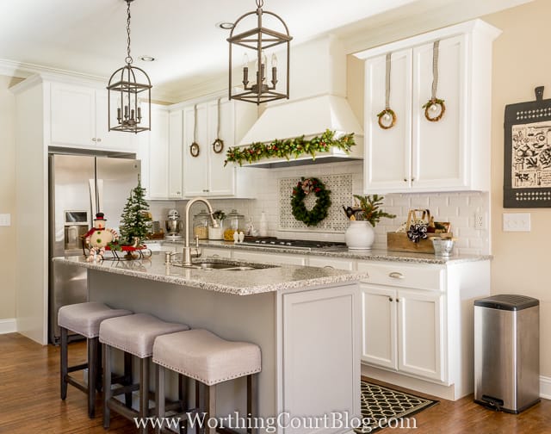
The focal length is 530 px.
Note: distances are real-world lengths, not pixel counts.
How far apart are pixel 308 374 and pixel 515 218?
2.01 metres

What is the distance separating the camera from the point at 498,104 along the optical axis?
372cm

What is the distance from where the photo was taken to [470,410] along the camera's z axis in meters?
3.29

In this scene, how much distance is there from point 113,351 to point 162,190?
2.89 meters

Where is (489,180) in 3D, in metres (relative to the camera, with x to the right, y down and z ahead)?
(1.53, -0.26, 3.76)

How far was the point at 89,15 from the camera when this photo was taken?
4.20 metres

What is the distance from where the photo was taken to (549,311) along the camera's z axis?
350cm

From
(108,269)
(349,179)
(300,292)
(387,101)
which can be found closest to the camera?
(300,292)

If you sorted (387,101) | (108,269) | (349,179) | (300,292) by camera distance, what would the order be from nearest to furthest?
1. (300,292)
2. (108,269)
3. (387,101)
4. (349,179)

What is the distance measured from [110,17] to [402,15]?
2.34 m

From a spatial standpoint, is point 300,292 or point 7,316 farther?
point 7,316

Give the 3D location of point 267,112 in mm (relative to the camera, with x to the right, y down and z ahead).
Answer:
(-79, -1013, 5090)

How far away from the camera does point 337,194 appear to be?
4887mm

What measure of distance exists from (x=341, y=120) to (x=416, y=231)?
1.15 metres

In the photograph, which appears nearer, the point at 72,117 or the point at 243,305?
the point at 243,305

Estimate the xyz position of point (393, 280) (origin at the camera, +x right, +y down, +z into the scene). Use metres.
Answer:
(0.83, 0.44, 3.68)

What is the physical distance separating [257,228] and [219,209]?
2.49 feet

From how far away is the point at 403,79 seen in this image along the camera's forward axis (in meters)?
3.88

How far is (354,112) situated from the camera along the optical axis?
469cm

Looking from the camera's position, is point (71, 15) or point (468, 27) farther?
point (71, 15)

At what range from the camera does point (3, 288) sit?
18.1 feet

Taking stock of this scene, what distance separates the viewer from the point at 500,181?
372 centimetres

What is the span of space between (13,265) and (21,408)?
8.70ft
